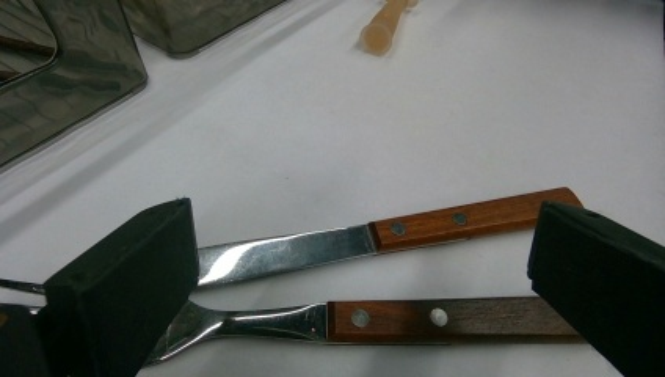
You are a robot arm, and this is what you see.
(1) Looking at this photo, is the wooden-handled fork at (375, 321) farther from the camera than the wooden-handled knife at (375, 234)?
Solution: no
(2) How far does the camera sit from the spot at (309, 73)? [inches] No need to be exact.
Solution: 8 inches
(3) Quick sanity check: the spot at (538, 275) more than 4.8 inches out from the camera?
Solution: no
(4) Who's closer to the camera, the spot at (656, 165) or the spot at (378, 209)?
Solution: the spot at (378, 209)
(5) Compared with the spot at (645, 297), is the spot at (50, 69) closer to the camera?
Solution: no
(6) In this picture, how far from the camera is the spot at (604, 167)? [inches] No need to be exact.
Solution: 7 inches
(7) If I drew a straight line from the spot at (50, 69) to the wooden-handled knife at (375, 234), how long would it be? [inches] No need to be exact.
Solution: 6 inches
